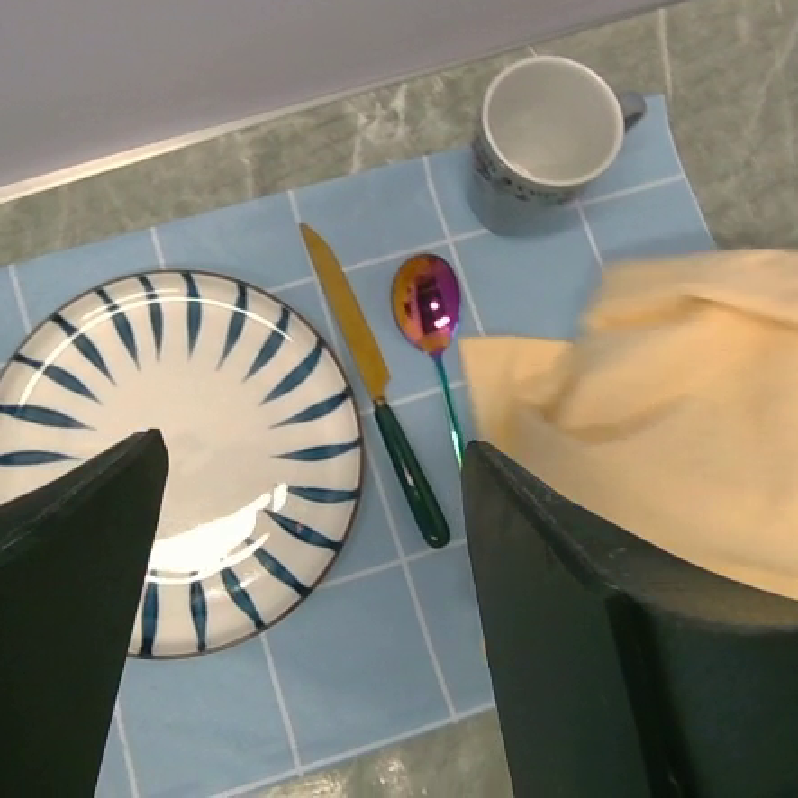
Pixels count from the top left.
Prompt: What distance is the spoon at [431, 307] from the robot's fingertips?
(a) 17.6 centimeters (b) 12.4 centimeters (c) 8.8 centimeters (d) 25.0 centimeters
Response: (d) 25.0 centimeters

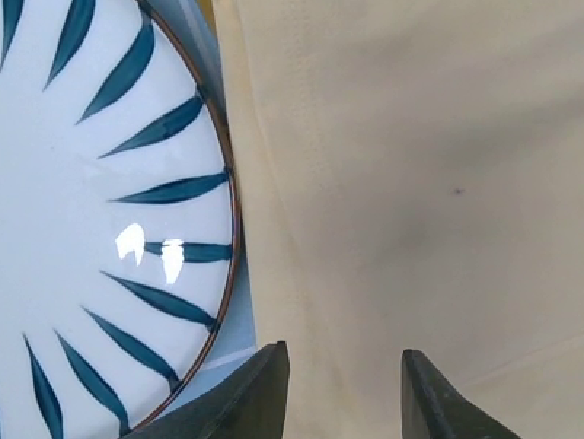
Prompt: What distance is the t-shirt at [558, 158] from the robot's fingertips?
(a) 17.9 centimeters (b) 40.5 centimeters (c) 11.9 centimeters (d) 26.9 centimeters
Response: (c) 11.9 centimeters

